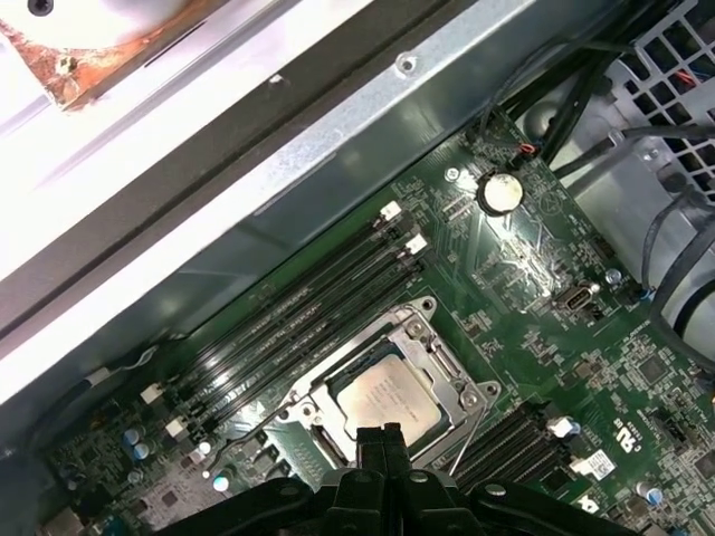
Quick one: the point at [533, 92] or the point at [216, 124], which is farther out from the camera?
(A) the point at [216, 124]
(B) the point at [533, 92]

B

Need the farther of the point at [482, 292] and the point at [64, 295] from the camera.
(A) the point at [64, 295]
(B) the point at [482, 292]

B

Give me the depth of the point at [152, 112].
(A) 0.257 meters
(B) 0.528 meters

A

How far does the camera sit from the point at [669, 237]?
(A) 0.164 meters
(B) 0.247 meters

B

Along the viewing direction, how far away is the point at [636, 54]?
(A) 0.220 meters
(B) 0.439 meters
(C) 1.748 meters
(D) 0.876 meters

A

The point at [216, 124] from the point at [152, 112], distance?
(A) 0.208 meters
(B) 0.109 meters
(C) 0.760 meters
(D) 0.398 meters

A

